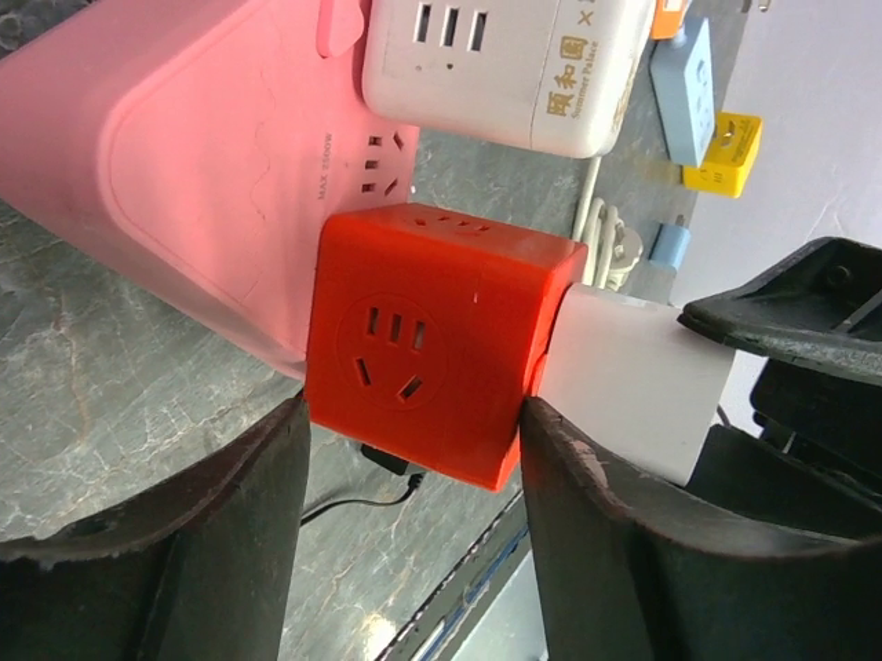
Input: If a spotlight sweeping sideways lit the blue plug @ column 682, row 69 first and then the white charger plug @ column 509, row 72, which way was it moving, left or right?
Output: left
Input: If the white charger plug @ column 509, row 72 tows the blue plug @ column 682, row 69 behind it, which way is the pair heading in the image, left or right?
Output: left
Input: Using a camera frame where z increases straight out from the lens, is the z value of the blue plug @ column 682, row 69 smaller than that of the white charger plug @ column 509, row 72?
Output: no
